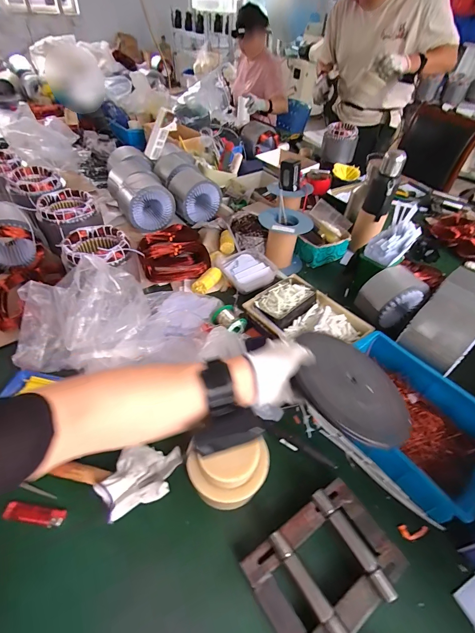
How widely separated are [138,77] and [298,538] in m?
2.180

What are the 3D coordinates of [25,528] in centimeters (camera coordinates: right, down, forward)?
(-31.6, 31.6, 47.1)

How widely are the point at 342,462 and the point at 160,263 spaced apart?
0.711 meters

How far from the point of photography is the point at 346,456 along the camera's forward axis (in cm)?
57.1

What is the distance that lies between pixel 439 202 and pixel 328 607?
1.428 meters

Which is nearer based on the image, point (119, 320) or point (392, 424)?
point (392, 424)

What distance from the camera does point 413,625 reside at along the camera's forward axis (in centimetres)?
41.8

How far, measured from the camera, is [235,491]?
429 mm

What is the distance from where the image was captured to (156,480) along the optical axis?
490mm

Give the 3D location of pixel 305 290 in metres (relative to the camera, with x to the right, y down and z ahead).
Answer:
(0.165, -0.065, 0.753)

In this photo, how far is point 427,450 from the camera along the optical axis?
1.832ft

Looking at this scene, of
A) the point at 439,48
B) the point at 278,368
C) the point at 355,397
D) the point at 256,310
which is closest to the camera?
the point at 278,368

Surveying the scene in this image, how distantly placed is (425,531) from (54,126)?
2072 millimetres

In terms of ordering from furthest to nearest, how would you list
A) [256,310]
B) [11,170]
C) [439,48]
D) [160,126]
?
1. [439,48]
2. [160,126]
3. [11,170]
4. [256,310]

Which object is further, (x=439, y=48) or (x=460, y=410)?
(x=439, y=48)

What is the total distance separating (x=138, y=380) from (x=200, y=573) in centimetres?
34.1

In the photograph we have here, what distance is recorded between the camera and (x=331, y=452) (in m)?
0.576

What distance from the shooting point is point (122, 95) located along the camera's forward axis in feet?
5.773

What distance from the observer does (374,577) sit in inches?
16.16

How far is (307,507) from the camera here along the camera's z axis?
47.9 centimetres

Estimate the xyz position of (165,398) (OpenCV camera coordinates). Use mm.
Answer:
(-73, 83, 318)

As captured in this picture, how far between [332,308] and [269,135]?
4.093 feet

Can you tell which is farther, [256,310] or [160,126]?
[160,126]
